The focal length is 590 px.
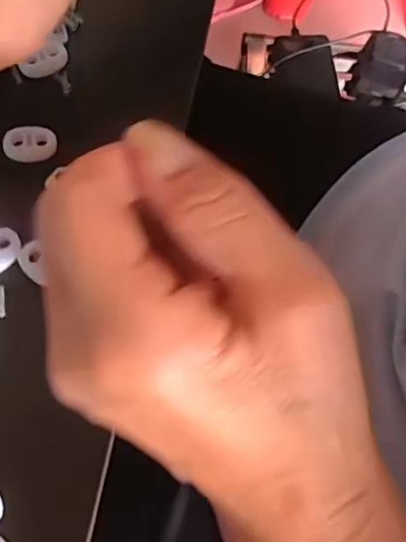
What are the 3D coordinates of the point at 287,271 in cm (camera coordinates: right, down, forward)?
(1.9, -0.1, 14.3)

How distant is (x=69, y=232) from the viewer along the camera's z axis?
13.8 centimetres

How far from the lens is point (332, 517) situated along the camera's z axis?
0.165 metres

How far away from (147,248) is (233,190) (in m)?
0.026

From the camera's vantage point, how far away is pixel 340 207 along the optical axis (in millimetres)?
368

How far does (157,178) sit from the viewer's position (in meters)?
0.152

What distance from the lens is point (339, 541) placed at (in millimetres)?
166

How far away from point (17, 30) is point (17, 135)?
69 mm

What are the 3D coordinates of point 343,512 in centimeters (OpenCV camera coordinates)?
(3.4, 6.0, 16.5)

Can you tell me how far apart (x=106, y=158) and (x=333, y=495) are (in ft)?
0.343

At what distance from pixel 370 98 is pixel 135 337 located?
72.8 cm

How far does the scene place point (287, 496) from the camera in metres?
0.161

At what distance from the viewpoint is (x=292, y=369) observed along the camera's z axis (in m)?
0.149

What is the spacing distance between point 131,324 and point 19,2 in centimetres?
10.7

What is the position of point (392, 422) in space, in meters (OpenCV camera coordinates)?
(0.085, 0.068, 0.303)

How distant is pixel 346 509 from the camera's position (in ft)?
0.543

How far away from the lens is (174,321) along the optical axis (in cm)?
13.6
